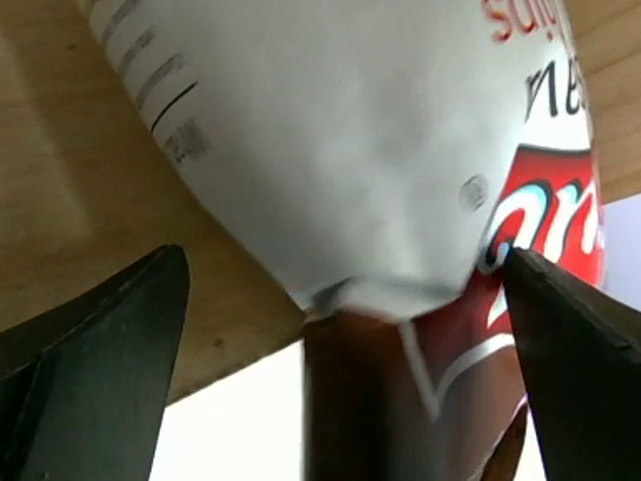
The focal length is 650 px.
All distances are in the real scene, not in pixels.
Input: Can you estimate how far the spot at (521,125) is from the spot at (147,145)? Tell me briefly.
Output: Roughly 99 millimeters in a straight line.
Input: Can you estimate how far the spot at (155,333) is from the spot at (187,328)? Tell me briefly.
Output: Roughly 44 millimeters in a straight line.
Input: Can you estimate how far the spot at (423,290) is from the spot at (433,470)? Tell me briefly.
Output: Roughly 41 millimeters in a straight line.
Input: From where the camera is, is the spot at (147,145) the more distant one compared to the spot at (521,125)? Reply YES or NO.
Output: YES
Input: How far away from the viewer does the spot at (423,290) sit? Tell me briefly.
Output: Looks like 137 millimeters.
Input: Is the spot at (265,212) set back farther from the camera than the spot at (187,328)? Reply YES or NO.
Output: NO
